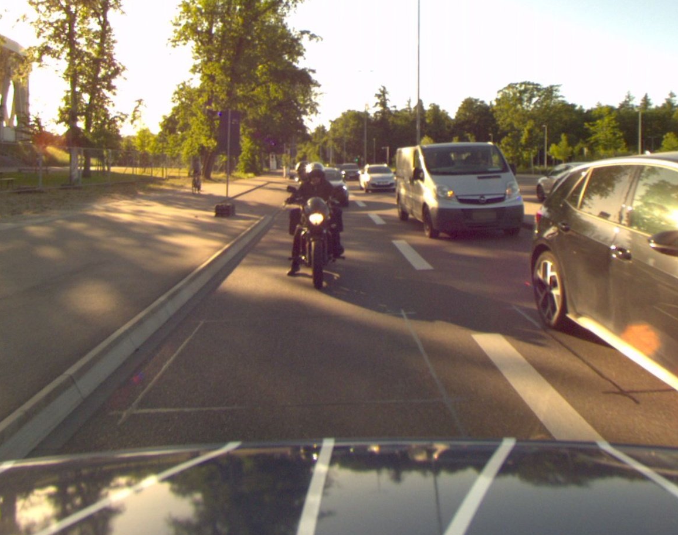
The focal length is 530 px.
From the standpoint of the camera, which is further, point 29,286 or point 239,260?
point 239,260

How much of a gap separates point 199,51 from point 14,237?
101 feet

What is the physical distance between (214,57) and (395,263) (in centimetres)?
3396

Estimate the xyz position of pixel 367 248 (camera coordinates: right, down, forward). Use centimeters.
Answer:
(55, -40, 1055)

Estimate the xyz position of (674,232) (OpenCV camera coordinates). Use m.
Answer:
(2.30, -0.25, 3.72)

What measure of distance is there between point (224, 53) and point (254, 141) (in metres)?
21.3

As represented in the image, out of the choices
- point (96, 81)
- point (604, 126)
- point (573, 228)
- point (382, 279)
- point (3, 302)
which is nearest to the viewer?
point (573, 228)

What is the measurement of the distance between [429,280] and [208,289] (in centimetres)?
308

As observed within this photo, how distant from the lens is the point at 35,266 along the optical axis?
26.3ft

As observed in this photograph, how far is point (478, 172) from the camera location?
36.0 ft

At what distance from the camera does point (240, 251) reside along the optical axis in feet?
34.2

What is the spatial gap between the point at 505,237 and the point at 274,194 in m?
19.3

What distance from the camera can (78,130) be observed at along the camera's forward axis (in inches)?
1245

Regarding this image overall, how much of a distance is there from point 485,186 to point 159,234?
694 cm

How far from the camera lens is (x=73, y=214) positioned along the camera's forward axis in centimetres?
1531

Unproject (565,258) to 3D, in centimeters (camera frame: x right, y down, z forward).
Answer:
(178, -9, 430)

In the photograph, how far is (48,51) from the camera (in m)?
28.4

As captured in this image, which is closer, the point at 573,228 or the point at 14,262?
the point at 573,228

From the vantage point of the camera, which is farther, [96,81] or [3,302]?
[96,81]

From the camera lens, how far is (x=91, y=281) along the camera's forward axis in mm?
7128

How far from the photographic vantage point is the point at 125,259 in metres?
8.68

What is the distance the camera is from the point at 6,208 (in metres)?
15.9

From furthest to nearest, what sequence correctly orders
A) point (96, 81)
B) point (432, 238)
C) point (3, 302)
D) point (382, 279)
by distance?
1. point (96, 81)
2. point (432, 238)
3. point (382, 279)
4. point (3, 302)
